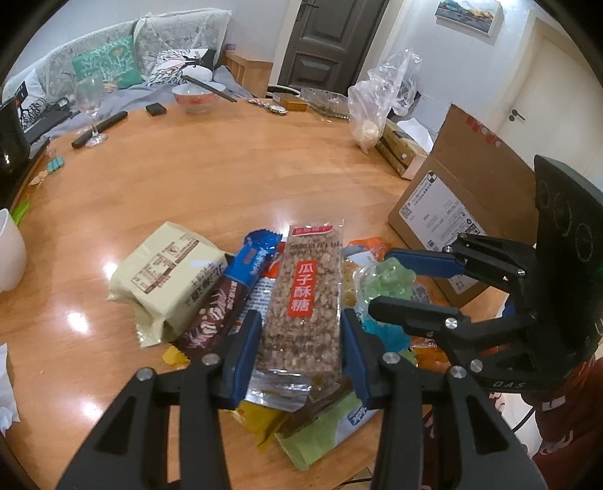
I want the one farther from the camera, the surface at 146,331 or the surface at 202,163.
the surface at 202,163
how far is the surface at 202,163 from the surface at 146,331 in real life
around 24.4 cm
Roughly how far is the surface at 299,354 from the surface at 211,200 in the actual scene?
around 20.3 cm
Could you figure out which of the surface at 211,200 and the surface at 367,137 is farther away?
the surface at 367,137
